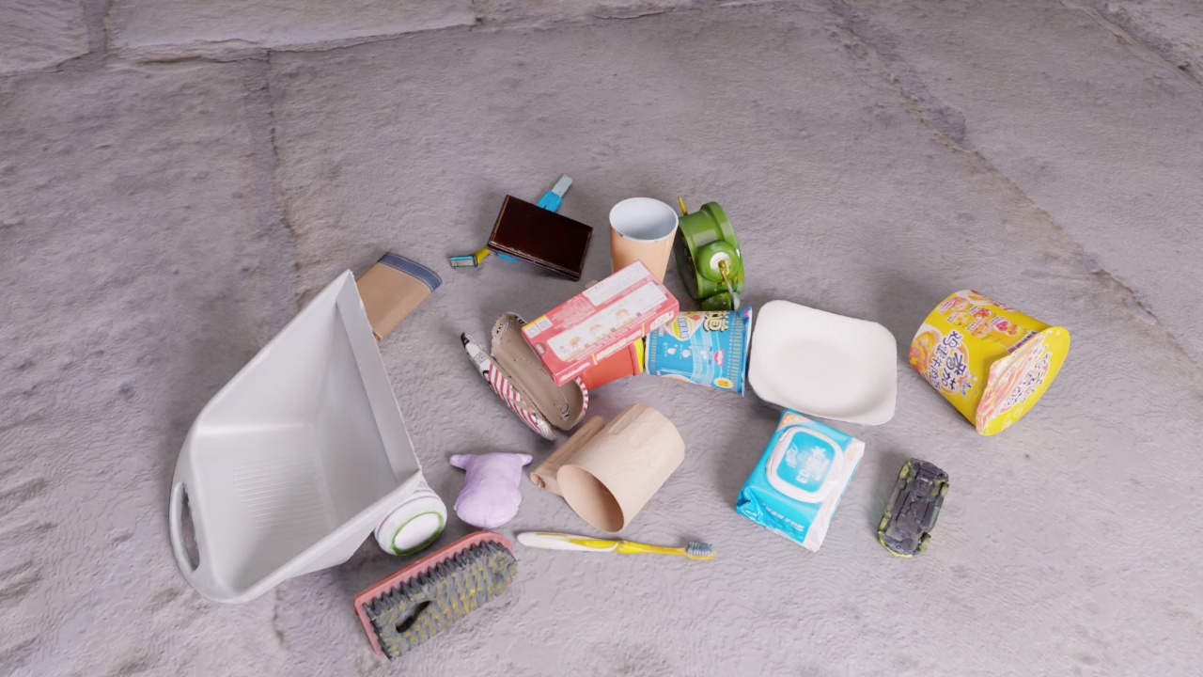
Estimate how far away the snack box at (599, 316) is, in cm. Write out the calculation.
Edge pixels: (539, 357), (664, 285)
Real size parallel to the image plane ≈ 15.2 cm
Size in pixels = √((664 - 539)² + (357 - 285)²) = 144 px
Focal length ≈ 860 px
Distance from the camera = focal length · real size / size in pixels = 860 · 15.2 / 144 = 90.8 cm
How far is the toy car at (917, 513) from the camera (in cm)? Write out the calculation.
Edge pixels: (928, 461), (895, 555)
Real size parallel to the image plane ≈ 9.8 cm
Size in pixels = √((928 - 895)² + (555 - 461)²) = 100 px
Distance from the camera = focal length · real size / size in pixels = 860 · 9.8 / 100 = 84.3 cm
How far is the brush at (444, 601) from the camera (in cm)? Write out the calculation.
Edge pixels: (365, 632), (512, 546)
Real size parallel to the image plane ≈ 15.1 cm
Size in pixels = √((512 - 365)² + (632 - 546)²) = 170 px
Distance from the camera = focal length · real size / size in pixels = 860 · 15.1 / 170 = 76.4 cm
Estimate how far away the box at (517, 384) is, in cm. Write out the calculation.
Edge pixels: (465, 332), (559, 430)
Real size parallel to the image plane ≈ 14.5 cm
Size in pixels = √((559 - 465)² + (430 - 332)²) = 136 px
Distance from the camera = focal length · real size / size in pixels = 860 · 14.5 / 136 = 91.7 cm
